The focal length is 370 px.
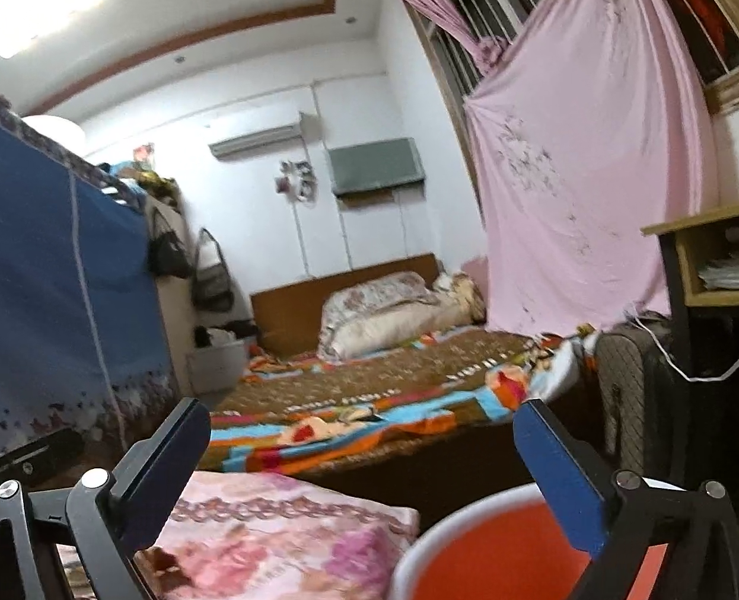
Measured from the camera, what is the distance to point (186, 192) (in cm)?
256.2

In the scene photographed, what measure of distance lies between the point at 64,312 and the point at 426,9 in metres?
2.237

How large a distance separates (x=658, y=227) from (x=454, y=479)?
1.997ft

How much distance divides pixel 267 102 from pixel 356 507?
3.093 metres

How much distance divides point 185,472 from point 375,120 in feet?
10.048

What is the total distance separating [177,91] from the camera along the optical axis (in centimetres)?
257.4

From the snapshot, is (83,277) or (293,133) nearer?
(83,277)

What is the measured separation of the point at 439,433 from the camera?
2.221 feet

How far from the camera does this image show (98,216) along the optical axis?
49.68 inches

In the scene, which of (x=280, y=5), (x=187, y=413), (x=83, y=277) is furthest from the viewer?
(x=280, y=5)

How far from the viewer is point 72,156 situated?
1.078 m

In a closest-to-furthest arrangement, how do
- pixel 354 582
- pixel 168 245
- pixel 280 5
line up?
pixel 354 582, pixel 168 245, pixel 280 5

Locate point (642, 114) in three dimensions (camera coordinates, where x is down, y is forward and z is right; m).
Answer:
(-0.499, 0.691, 0.750)

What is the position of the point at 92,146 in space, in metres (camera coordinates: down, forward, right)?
(-1.445, 2.477, -2.599)

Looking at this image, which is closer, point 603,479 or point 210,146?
point 603,479

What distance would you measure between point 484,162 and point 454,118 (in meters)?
0.387

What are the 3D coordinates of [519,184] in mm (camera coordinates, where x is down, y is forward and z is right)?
(-503, 1455, 661)

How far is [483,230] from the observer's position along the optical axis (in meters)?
1.927

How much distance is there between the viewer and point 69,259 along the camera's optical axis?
3.311 feet

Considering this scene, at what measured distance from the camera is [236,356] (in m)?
2.142

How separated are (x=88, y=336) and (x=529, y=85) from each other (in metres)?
1.933

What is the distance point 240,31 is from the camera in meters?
2.264

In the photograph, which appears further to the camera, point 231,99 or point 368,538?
point 231,99
